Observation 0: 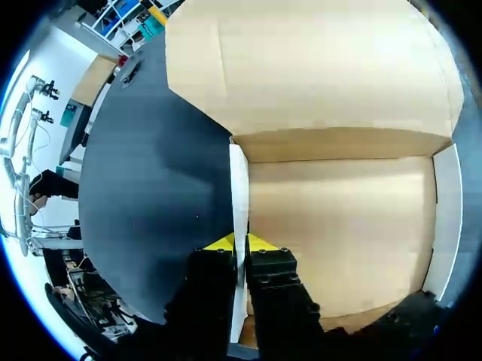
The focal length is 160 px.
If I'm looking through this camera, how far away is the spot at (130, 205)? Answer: Relative to the camera, the spot at (130, 205) sits at a depth of 16.0 centimeters.
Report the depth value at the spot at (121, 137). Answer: The camera is separated from the spot at (121, 137) by 19.9 centimeters.
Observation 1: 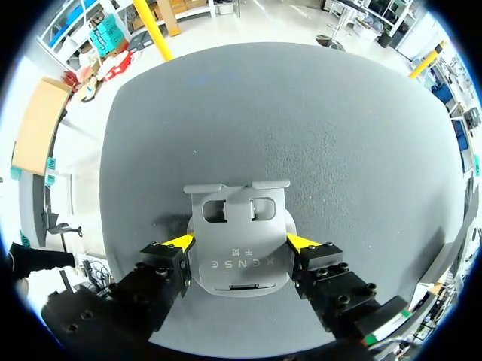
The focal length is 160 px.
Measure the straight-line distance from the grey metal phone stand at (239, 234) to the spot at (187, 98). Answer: The distance separating the grey metal phone stand at (239, 234) and the spot at (187, 98) is roughly 14.5 centimeters.
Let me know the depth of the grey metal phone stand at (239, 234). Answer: The depth at the grey metal phone stand at (239, 234) is 9.5 centimeters.
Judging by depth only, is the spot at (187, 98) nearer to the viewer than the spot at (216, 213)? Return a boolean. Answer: false
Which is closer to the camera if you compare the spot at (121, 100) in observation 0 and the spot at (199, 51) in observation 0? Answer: Of the spot at (121, 100) in observation 0 and the spot at (199, 51) in observation 0, the lower depth value goes to the spot at (199, 51) in observation 0.
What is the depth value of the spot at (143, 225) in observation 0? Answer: Seen from the camera, the spot at (143, 225) in observation 0 lies at a depth of 14.7 centimeters.
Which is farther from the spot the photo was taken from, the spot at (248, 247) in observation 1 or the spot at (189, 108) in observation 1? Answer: For the spot at (248, 247) in observation 1 versus the spot at (189, 108) in observation 1, the deeper object is the spot at (189, 108) in observation 1.
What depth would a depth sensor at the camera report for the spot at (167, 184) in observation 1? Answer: The spot at (167, 184) in observation 1 appears at a camera distance of 13.8 centimeters.
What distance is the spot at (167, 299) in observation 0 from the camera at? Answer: The distance from the camera to the spot at (167, 299) in observation 0 is 12.2 centimeters.
